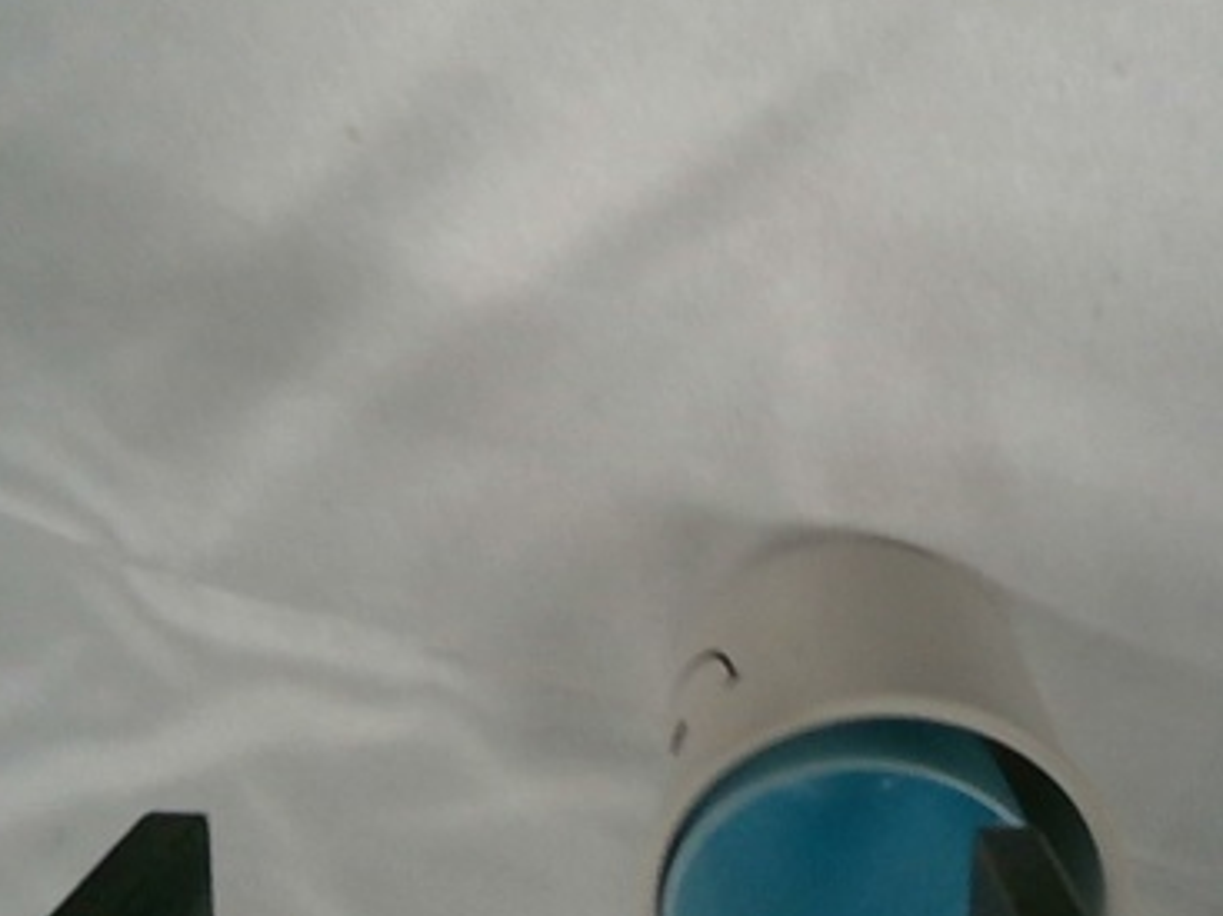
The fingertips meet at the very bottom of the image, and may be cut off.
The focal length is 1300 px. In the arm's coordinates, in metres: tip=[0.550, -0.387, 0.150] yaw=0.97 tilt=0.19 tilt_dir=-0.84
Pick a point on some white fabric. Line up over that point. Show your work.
White fabric: at (324, 131)
Going straight down, the gripper lands at: (658, 481)
Error right in the image ≈ -0.074 m
Error up in the image ≈ 0.084 m
Image right, in the arm's axes = (cos(yaw), sin(yaw)) = (cos(0.97), sin(0.97)) = (0.565, 0.825)
Image up, in the arm's axes = (-sin(yaw), cos(yaw)) = (-0.825, 0.565)
Move = error right × image right + error up × image up = -0.074 × (0.565, 0.825) + 0.084 × (-0.825, 0.565) = (-0.111, -0.014) m
Goal = tip + move = (0.550, -0.387) + (-0.111, -0.014) = (0.439, -0.401) m
Length of the move = √((-0.111)² + (-0.014)²) = 0.112 m
Already lined up (within 0.02 m)? 0.112 ≥ 0.02, so no
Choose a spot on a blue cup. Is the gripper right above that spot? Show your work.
Blue cup: at (814, 881)
Going straight down, the gripper lands at: (658, 481)
Error right in the image ≈ 0.033 m
Error up in the image ≈ -0.052 m
Image right, in the arm's axes = (cos(yaw), sin(yaw)) = (cos(0.97), sin(0.97)) = (0.565, 0.825)
Image up, in the arm's axes = (-sin(yaw), cos(yaw)) = (-0.825, 0.565)
Move = error right × image right + error up × image up = 0.033 × (0.565, 0.825) + (-0.052) × (-0.825, 0.565) = (0.062, -0.002) m
Goal = tip + move = (0.550, -0.387) + (0.062, -0.002) = (0.612, -0.389) m
Length of the move = √(0.062² + (-0.002)²) = 0.062 m
Lined up (within 0.02 m)? 0.062 ≥ 0.02, so no
